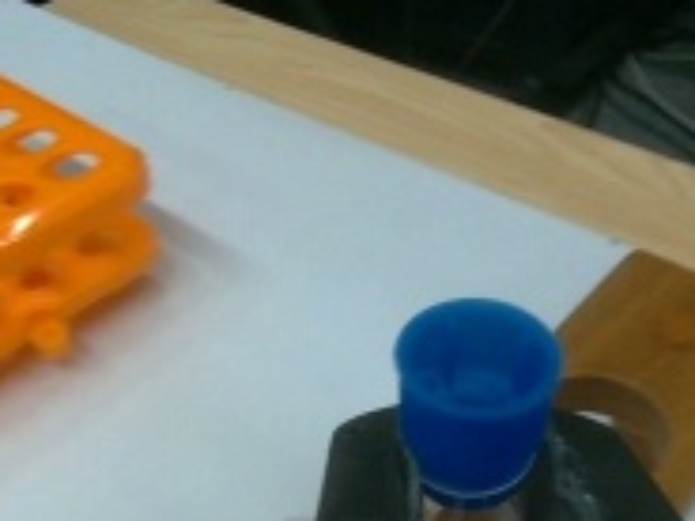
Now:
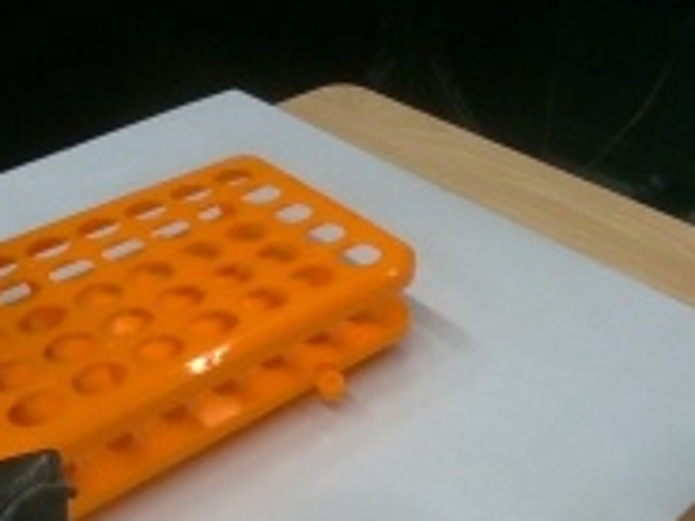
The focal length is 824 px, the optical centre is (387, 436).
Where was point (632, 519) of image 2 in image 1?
hidden
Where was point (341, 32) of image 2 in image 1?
out of view
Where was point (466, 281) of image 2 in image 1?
[246, 192]
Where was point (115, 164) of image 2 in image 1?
out of view
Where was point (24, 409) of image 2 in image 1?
out of view
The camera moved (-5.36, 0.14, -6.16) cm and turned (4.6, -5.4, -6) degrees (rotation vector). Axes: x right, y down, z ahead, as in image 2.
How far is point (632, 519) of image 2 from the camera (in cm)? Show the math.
Match in image 1: hidden, so can't triangulate
Depth ~ 28.9 cm
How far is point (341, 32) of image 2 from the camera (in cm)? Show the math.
Match in image 1: out of view, so can't triangulate
Depth ~ 148.0 cm
